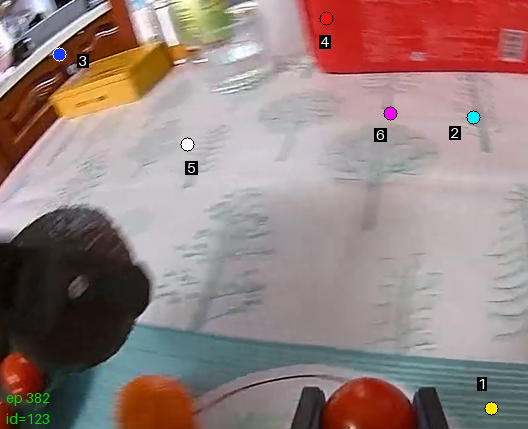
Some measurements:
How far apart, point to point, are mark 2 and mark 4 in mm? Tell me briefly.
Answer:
About 177 millimetres, straight-line.
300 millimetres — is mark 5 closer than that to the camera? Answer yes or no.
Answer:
No
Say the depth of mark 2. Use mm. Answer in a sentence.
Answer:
I'd say 333 millimetres.
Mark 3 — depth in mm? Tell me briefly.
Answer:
About 1410 millimetres.
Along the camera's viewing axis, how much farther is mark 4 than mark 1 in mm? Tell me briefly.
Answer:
Around 225 millimetres, I think.
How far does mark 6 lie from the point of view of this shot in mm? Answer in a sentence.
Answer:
Its depth is about 364 millimetres.
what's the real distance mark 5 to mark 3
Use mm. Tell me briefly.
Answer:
Around 1361 millimetres.
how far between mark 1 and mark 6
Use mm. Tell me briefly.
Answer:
Just about 275 millimetres.
